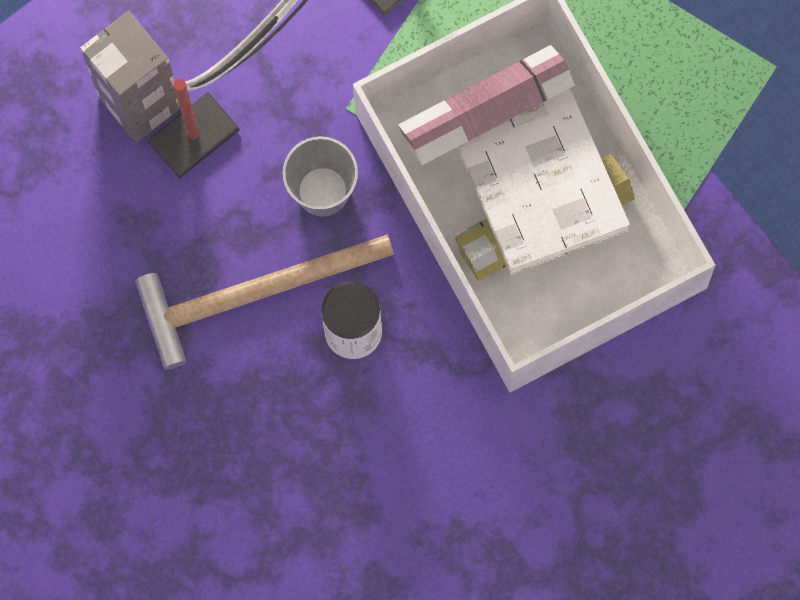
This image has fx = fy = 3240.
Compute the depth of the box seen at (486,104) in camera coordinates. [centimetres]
about 368 centimeters

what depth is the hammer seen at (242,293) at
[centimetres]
about 374 centimeters

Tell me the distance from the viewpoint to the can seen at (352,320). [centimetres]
about 363 centimeters

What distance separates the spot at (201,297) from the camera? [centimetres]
about 375 centimeters

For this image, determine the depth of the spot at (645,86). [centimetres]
about 381 centimeters

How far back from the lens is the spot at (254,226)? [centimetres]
about 379 centimeters

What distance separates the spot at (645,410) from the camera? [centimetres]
about 373 centimeters

